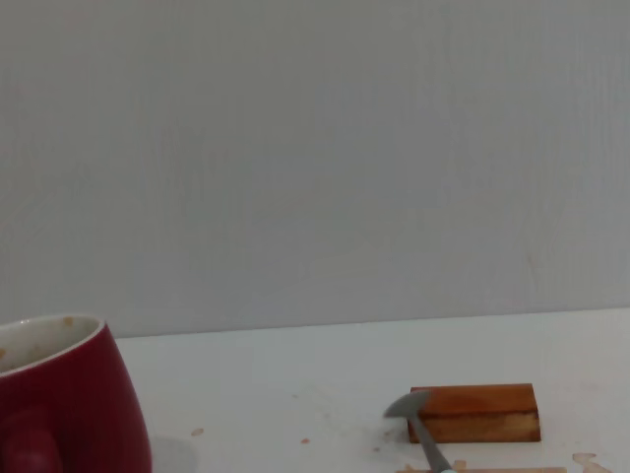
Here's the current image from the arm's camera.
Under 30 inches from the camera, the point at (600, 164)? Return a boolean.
true

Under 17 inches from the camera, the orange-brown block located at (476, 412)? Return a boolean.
true

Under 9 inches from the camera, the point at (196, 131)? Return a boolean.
false

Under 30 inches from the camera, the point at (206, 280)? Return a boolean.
true

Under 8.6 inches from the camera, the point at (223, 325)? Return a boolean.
false

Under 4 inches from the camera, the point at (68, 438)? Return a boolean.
false

